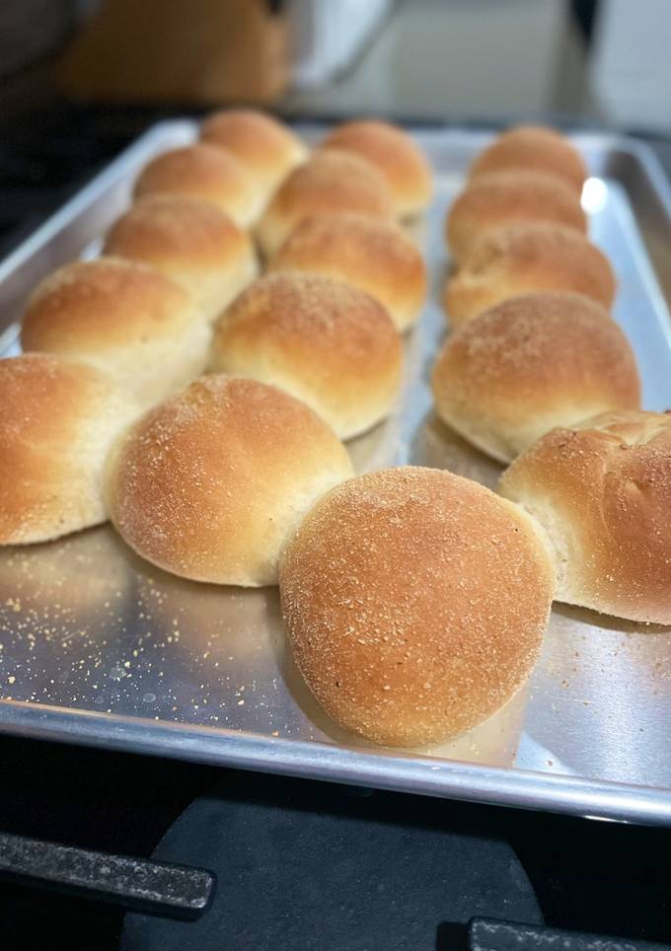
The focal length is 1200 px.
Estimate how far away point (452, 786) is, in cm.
33.0
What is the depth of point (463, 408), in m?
0.443
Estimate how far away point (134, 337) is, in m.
0.463
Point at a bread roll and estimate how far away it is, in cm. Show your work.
Position in the image: (413, 603)
Edges: (392, 743), (437, 471)
Apparent size = √((437 - 392)² + (743 - 471)²) = 276 px
Physical size ≈ 8.0 cm
Depth = focal length · physical size / apparent size = 1200 · 8.0 / 276 = 34.8 cm
